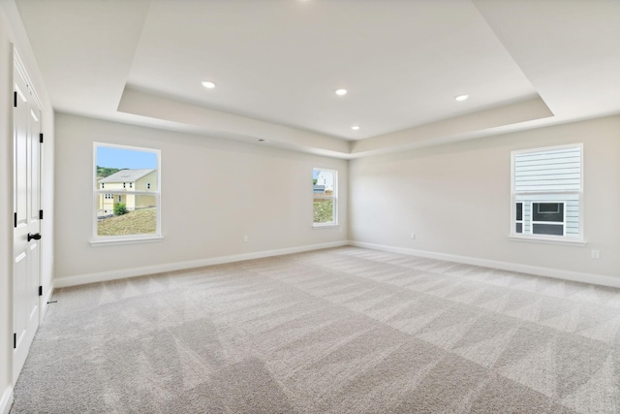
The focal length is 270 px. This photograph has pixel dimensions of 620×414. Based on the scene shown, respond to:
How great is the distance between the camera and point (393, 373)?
192 cm

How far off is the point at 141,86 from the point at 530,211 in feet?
21.0

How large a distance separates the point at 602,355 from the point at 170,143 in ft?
19.3

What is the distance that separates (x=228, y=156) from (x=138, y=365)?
4032 millimetres

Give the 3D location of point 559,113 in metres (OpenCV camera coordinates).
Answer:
(3.51, -1.31, 3.80)

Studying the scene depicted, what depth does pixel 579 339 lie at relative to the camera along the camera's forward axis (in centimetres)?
241

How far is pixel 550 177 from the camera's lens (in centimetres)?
448

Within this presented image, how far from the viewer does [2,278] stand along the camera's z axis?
159 cm

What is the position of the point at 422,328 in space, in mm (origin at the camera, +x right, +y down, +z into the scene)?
(1097, 1177, 2627)

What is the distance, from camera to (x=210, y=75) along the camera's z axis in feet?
10.7

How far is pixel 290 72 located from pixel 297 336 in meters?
2.86

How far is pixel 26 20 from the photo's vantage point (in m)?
1.86

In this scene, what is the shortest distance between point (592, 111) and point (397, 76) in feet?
9.32

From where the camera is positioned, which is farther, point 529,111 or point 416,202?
point 416,202

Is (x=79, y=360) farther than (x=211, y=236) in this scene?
No

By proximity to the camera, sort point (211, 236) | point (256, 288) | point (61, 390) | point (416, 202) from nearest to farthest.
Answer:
1. point (61, 390)
2. point (256, 288)
3. point (211, 236)
4. point (416, 202)

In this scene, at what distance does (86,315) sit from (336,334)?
265 cm

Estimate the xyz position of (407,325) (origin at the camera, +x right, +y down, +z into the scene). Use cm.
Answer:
(97, 118, 269)

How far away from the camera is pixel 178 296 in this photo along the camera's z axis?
3.49m

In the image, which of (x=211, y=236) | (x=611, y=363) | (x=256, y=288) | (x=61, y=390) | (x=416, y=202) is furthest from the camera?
(x=416, y=202)

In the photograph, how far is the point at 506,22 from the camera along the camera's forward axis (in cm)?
196

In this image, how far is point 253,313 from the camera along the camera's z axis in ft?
9.71

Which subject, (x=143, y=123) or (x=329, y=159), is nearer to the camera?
(x=143, y=123)
